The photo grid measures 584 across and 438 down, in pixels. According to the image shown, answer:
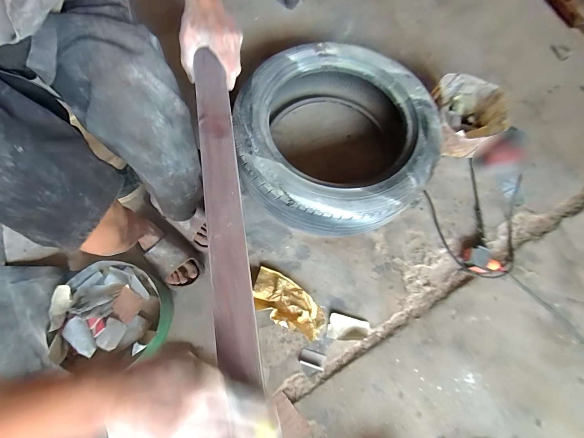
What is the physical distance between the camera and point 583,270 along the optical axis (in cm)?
94.4

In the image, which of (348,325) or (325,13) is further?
(325,13)

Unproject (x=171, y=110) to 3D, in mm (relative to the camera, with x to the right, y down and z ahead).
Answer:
(-191, -173, 483)

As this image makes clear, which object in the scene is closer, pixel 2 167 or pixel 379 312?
pixel 2 167

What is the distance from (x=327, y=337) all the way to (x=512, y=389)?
502mm

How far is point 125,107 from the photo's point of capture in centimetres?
44.0

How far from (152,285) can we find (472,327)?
891 mm

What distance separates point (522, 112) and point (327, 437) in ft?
4.348

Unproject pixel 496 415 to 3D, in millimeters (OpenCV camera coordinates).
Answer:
(531, 509, 797)

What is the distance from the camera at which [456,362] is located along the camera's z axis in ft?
2.729

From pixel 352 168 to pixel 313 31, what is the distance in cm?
66.2

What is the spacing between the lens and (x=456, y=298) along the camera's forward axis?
0.905 m

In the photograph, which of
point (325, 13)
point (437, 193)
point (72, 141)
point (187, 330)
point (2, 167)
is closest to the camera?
point (2, 167)

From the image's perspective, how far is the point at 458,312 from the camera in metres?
0.885

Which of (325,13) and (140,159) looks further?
(325,13)

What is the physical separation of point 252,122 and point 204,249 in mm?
378

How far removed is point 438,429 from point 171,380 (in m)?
0.786

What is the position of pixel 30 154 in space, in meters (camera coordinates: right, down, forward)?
(-0.333, -0.082, 0.384)

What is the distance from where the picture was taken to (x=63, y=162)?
0.414m

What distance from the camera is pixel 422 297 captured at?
2.960 ft

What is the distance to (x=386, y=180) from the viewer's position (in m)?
0.787

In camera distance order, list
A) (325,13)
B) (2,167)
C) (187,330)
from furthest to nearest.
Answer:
(325,13) → (187,330) → (2,167)

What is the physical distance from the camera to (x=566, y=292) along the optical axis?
89.2 centimetres
